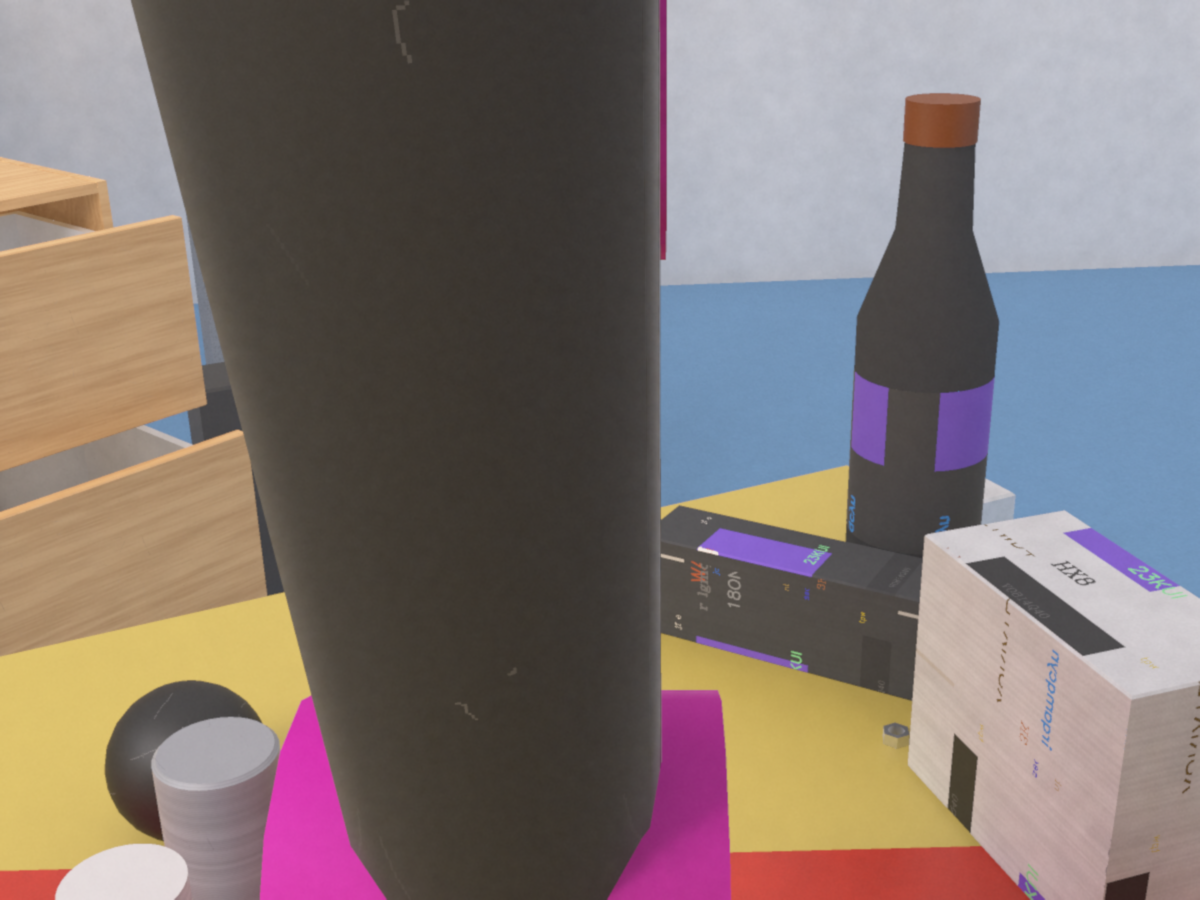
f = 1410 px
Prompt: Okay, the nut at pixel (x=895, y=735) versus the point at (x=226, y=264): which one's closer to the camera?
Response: the point at (x=226, y=264)

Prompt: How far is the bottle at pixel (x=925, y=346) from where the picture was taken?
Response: 22.9 in

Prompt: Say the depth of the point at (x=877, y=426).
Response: 23.9 in

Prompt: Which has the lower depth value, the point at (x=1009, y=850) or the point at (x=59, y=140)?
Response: the point at (x=1009, y=850)

